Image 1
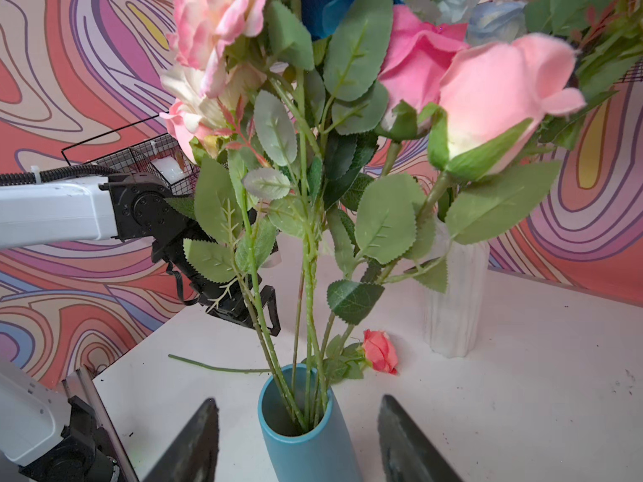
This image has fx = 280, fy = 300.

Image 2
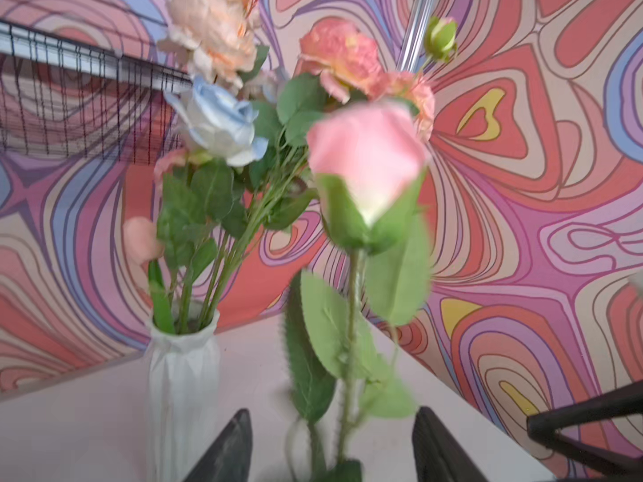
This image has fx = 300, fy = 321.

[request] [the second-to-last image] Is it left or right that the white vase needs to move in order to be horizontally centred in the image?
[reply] left
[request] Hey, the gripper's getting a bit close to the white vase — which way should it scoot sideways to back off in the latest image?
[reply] right
